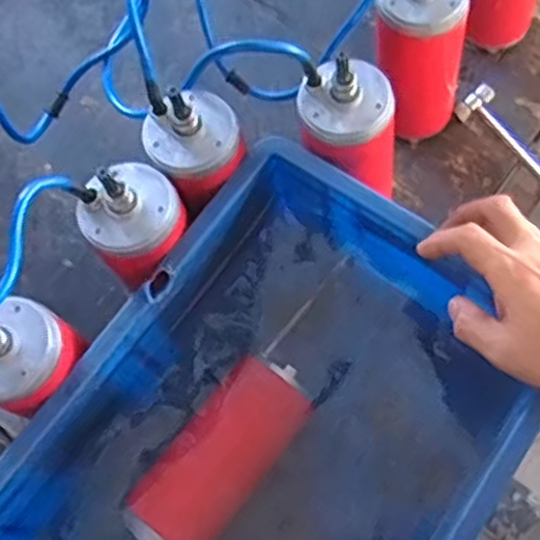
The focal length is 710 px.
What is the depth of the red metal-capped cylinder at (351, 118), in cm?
62.2
